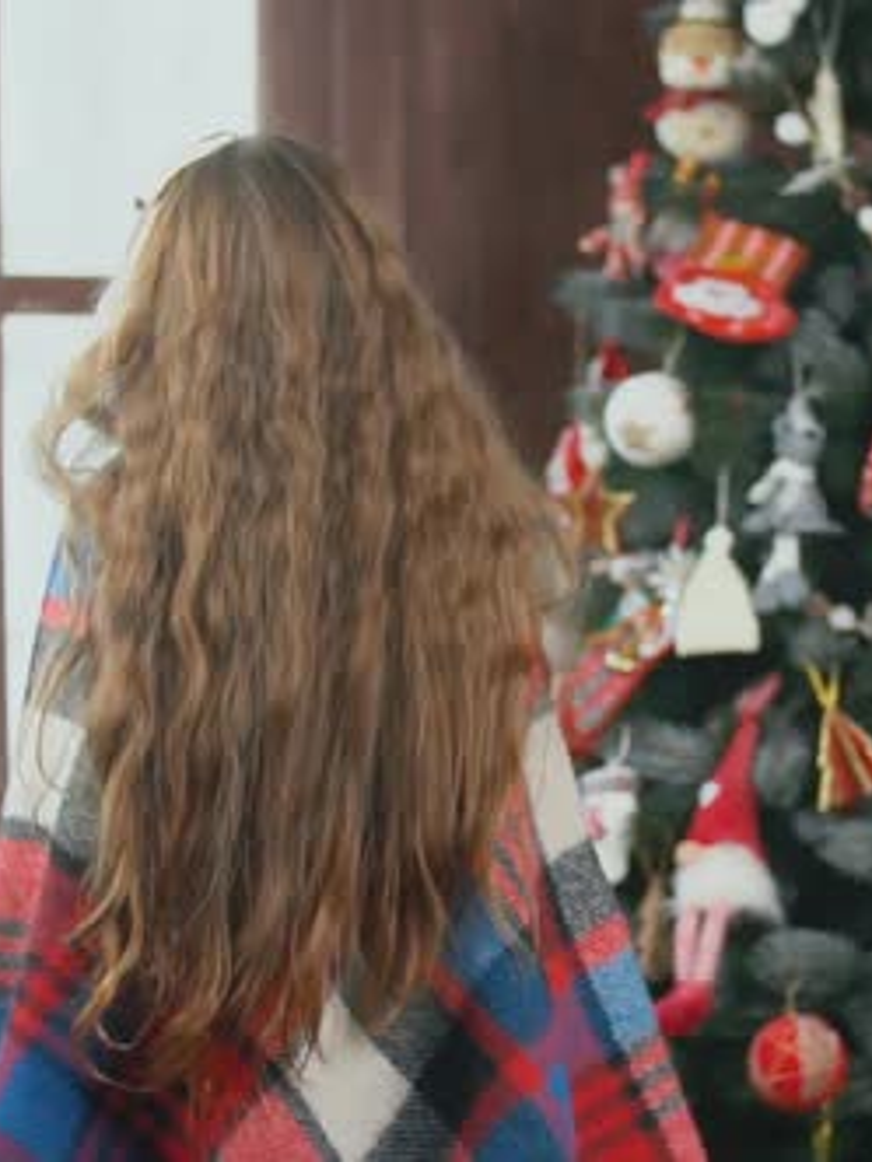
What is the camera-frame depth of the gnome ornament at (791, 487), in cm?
294.5
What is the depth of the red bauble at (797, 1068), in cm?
281.1
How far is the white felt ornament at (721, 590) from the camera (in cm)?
295.1
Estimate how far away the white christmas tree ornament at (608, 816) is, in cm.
298.2
